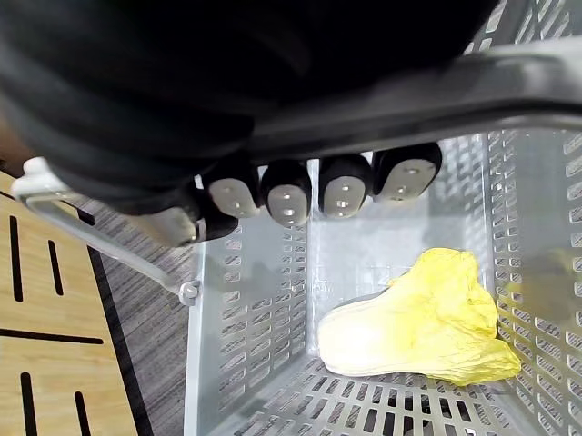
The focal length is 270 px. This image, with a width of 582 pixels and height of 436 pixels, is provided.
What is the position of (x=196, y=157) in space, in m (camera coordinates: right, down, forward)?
(-0.020, -0.016, 0.064)

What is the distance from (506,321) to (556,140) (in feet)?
0.56

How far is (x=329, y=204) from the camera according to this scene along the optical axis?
9.1 cm

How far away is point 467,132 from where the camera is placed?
0.06m

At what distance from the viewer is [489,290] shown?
0.940 ft

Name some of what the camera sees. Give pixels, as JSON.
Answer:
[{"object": "cabbage", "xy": [418, 317]}]

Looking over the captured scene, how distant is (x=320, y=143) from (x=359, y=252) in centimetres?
29.2

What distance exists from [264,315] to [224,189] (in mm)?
215

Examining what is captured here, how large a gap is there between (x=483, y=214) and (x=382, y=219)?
10.2 centimetres

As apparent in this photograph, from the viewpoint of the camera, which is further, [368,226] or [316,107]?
[368,226]

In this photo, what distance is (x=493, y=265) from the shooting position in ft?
0.92

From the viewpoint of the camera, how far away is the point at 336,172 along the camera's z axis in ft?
0.25

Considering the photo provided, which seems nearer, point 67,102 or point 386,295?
point 67,102

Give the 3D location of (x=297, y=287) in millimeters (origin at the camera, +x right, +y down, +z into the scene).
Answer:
(15, 72, 330)

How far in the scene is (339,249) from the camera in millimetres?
350

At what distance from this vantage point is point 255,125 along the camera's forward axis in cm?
6.7

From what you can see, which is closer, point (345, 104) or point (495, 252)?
point (345, 104)

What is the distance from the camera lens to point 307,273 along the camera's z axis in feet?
1.15
